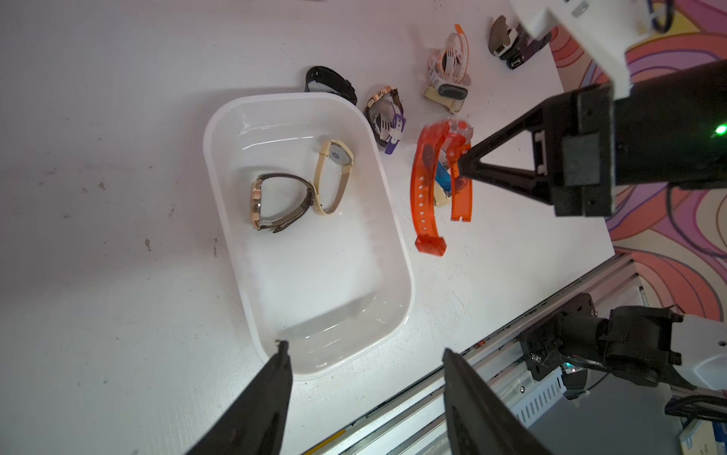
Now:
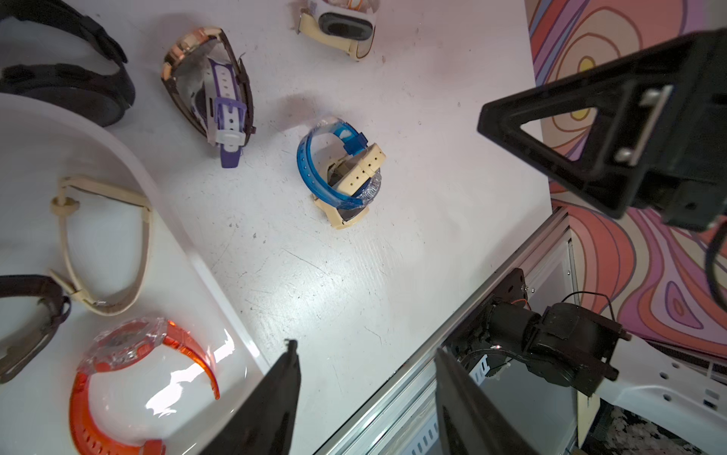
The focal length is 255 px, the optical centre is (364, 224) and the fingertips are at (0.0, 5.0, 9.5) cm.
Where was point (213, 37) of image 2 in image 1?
[393, 90]
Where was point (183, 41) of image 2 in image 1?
[380, 91]
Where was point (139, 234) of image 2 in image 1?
[339, 179]
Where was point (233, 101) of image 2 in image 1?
[400, 116]
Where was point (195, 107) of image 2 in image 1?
[375, 122]
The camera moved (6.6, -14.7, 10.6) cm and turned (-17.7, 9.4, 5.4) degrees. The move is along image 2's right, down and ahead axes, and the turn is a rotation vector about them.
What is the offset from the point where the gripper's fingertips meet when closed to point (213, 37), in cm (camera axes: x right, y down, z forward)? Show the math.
Same point in image 1: (393, 90)
Lens distortion: small
Corrected for the turn = (393, 90) rotated by (17.7, -9.4, -5.4) degrees = (332, -35)
Shift in x = 332 - 213 = 119 px
Pixels from centre = 332 - 364 = -32 px
Depth = (focal length · move right - pixels from centre · move ahead) / shift = (255 · 6.6 - (-32) · 10.6) / 119 = (1683 - (-339.2)) / 119 = 2022.2 / 119 = 17.0 cm
Right of the camera ≈ -10.1 cm
Down from the camera ≈ -11.7 cm
Offset = (right, down, depth) - fingertips = (-10.1, -11.7, 17.0) - (0.0, 5.0, 9.5) = (-10.1, -16.7, 7.5) cm
Between the fingers? no
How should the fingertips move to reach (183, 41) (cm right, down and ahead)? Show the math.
Same point in image 1: (380, 91)
Lens distortion: small
Corrected for the turn = (380, 91) rotated by (17.7, -9.4, -5.4) degrees = (316, -34)
Shift in x = 316 - 183 = 133 px
Pixels from centre = 316 - 364 = -48 px
Depth = (focal length · move right - pixels from centre · move ahead) / shift = (255 · 6.6 - (-48) · 10.6) / 133 = (1683 - (-508.8)) / 133 = 2191.8 / 133 = 16.5 cm
Right of the camera ≈ -11.8 cm
Down from the camera ≈ -11.1 cm
Offset = (right, down, depth) - fingertips = (-11.8, -11.1, 16.5) - (0.0, 5.0, 9.5) = (-11.8, -16.1, 7.0) cm
Between the fingers? no
